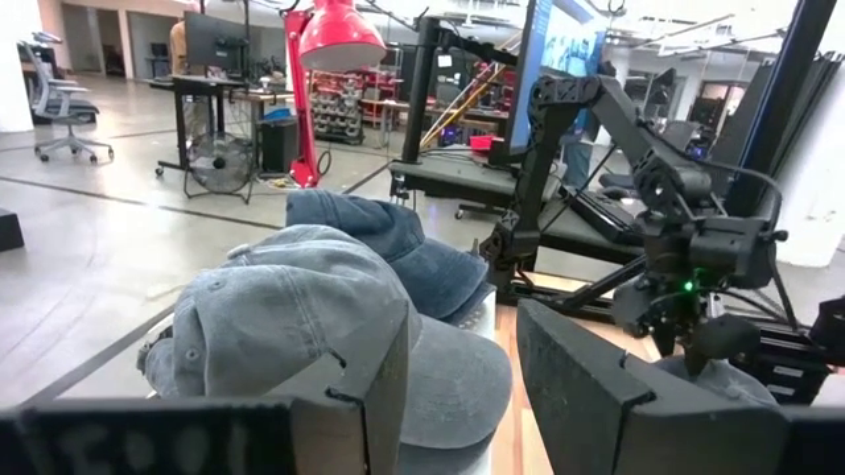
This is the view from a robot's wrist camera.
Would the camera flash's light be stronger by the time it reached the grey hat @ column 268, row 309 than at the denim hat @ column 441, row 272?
yes

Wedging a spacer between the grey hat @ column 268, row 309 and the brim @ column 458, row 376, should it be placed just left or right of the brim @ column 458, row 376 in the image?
left

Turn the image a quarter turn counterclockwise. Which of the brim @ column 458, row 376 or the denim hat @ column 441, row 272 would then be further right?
the brim

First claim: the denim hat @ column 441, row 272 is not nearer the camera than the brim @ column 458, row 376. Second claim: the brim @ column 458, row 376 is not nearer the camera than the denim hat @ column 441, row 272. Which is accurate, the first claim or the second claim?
the first claim

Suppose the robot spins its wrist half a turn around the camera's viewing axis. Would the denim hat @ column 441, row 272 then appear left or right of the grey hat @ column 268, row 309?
left

